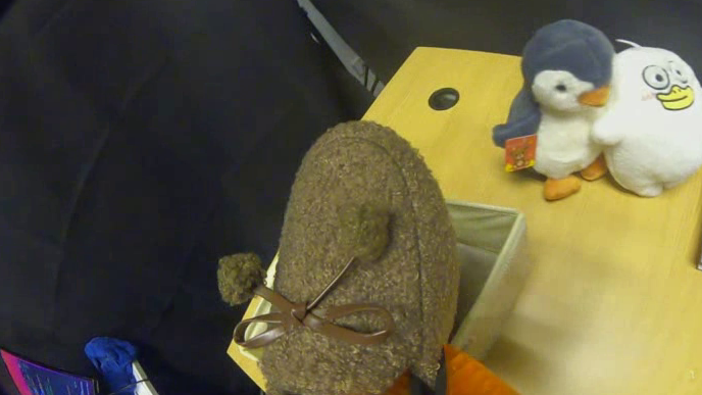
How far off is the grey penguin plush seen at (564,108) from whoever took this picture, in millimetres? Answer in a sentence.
The grey penguin plush seen at (564,108) sits 258 millimetres from the camera.
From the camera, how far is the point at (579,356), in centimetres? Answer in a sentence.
Along the camera's viewing axis, the point at (579,356) is 26.8 centimetres out.
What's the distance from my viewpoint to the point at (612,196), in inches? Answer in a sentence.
In camera coordinates, the point at (612,196) has a depth of 12.8 inches.
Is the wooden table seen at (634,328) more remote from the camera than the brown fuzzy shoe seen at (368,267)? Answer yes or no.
yes
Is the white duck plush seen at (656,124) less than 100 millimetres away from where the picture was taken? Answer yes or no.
no
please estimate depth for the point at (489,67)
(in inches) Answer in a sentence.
The point at (489,67) is at a depth of 21.2 inches.
